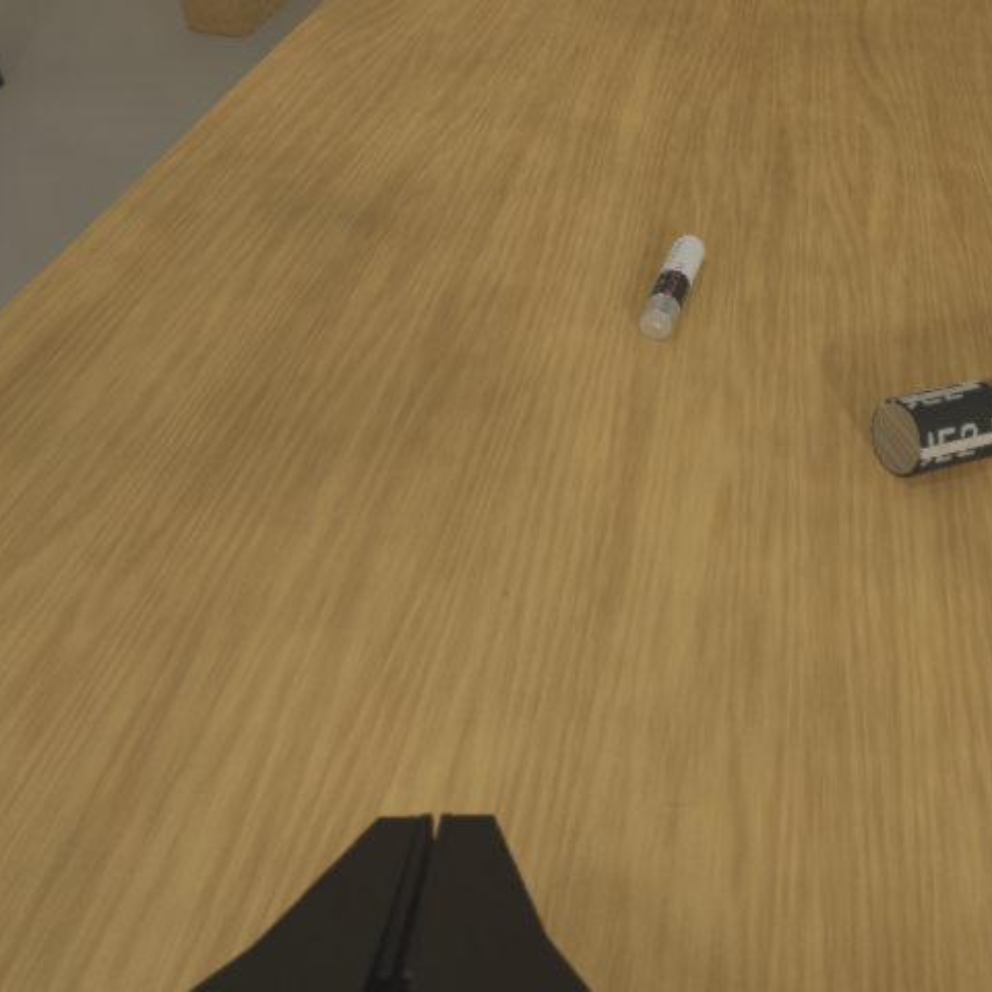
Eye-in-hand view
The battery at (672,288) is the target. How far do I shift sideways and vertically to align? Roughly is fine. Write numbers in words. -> right fifty-one millimetres; up eighty millimetres
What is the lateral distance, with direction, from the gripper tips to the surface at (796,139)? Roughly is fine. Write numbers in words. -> right one hundred fourteen millimetres
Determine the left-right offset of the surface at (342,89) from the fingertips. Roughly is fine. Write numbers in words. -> left seventy-four millimetres
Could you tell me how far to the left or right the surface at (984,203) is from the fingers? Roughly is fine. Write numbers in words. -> right one hundred seventy-eight millimetres
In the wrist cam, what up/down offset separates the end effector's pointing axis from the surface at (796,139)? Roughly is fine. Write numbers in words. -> up one hundred forty-six millimetres
